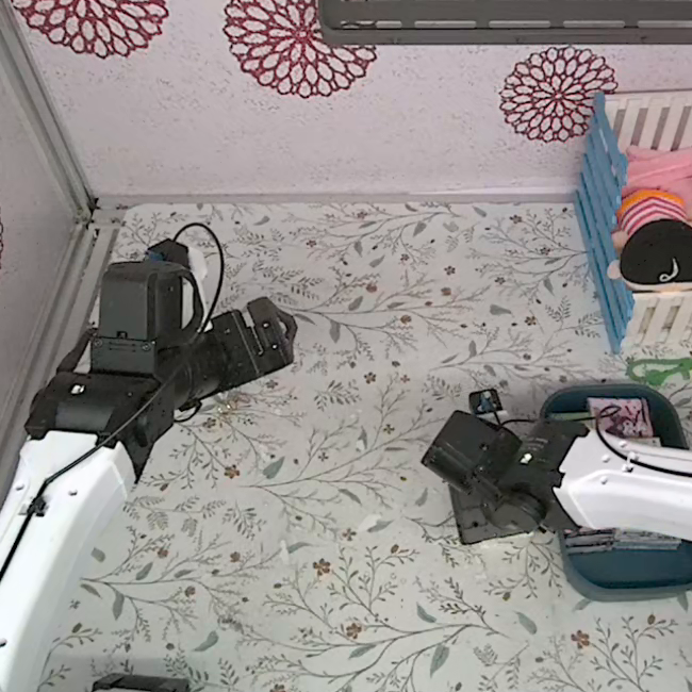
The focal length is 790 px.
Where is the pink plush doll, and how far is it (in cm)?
(666, 180), 113.9 cm
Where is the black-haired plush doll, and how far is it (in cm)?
(670, 249), 100.4 cm
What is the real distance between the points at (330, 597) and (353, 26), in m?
0.711
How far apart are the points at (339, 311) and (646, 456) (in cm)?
61.0
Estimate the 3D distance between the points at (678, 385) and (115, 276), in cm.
72.8
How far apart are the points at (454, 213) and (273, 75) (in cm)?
34.0
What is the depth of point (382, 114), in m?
1.170
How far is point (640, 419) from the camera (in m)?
0.932
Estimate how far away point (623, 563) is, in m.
0.888
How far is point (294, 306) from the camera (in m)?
1.114
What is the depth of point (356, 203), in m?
1.242
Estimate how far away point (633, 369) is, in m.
1.045
